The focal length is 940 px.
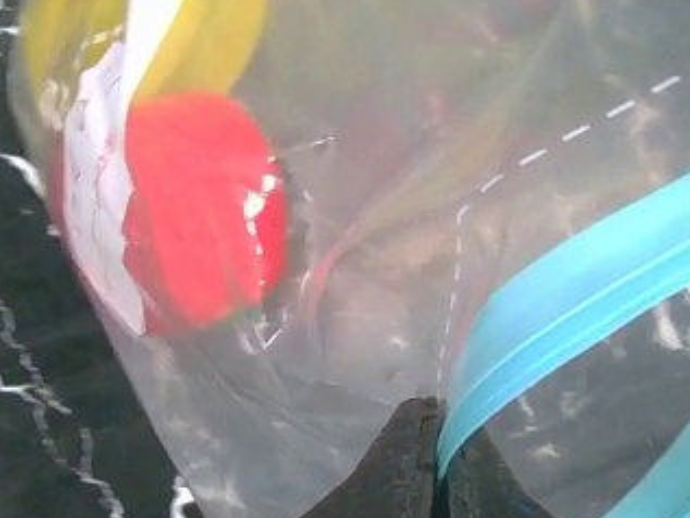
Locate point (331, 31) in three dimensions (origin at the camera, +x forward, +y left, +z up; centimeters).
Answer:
(33.8, 0.3, 7.9)

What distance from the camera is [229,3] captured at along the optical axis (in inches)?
13.12

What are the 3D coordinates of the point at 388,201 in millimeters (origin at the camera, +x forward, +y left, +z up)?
(349, -17, 21)

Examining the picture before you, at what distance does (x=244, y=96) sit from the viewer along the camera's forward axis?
0.338 m

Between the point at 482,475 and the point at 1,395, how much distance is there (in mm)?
281

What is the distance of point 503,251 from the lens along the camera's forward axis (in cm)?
35.2

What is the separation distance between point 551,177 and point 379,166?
0.214 ft

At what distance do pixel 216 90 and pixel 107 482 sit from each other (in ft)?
0.493

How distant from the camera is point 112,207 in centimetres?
33.6

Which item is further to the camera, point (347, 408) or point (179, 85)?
point (347, 408)

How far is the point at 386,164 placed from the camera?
34.7cm

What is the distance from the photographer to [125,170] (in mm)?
334

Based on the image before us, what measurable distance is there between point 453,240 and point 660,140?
0.089 m

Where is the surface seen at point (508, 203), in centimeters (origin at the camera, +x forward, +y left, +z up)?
(35.2, -6.2, 2.1)

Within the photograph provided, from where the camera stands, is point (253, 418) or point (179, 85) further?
point (253, 418)

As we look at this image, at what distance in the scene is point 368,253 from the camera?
1.153 feet

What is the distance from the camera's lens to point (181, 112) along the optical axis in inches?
13.17

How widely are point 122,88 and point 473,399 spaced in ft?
0.780

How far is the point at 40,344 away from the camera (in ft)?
1.142
